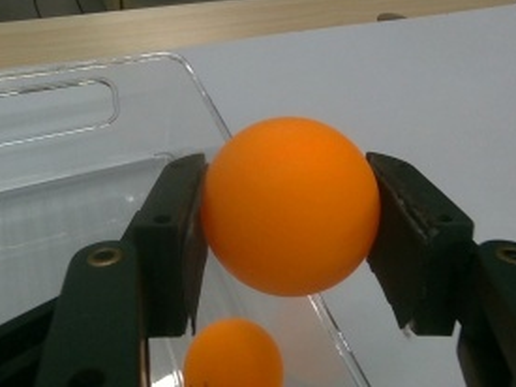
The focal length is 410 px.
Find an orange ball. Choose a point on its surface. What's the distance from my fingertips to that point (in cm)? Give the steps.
Where the fingertips would meet: at (280, 188), depth ≈ 11.4 cm
Orange ball: at (291, 207), depth ≈ 7.1 cm
Forward = object depth - fingertip depth = 7.1 - 11.4 = -4.3 cm
Right of the fingertips ≈ -0.2 cm
Down from the fingertips ≈ 0.0 cm
Distance = sqrt(forward^2 + right^2 + down^2) = sqrt((-4.3)^2 + (-0.2)^2 + 0.0^2) = 4.3 cm
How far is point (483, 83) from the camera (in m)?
0.379
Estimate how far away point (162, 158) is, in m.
0.263
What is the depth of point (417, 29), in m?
0.426
